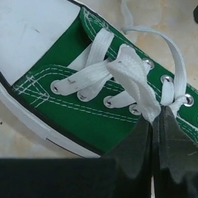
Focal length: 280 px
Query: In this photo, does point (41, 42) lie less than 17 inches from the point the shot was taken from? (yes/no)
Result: yes
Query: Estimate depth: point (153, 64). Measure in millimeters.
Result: The camera is 177 millimeters from point (153, 64).
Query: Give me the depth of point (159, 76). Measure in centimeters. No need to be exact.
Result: Looks like 17 centimeters.
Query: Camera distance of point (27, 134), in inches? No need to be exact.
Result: About 8 inches.
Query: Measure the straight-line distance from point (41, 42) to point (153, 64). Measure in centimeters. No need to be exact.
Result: 7 centimeters
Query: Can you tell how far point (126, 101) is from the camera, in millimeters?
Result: It's roughly 172 millimeters from the lens.
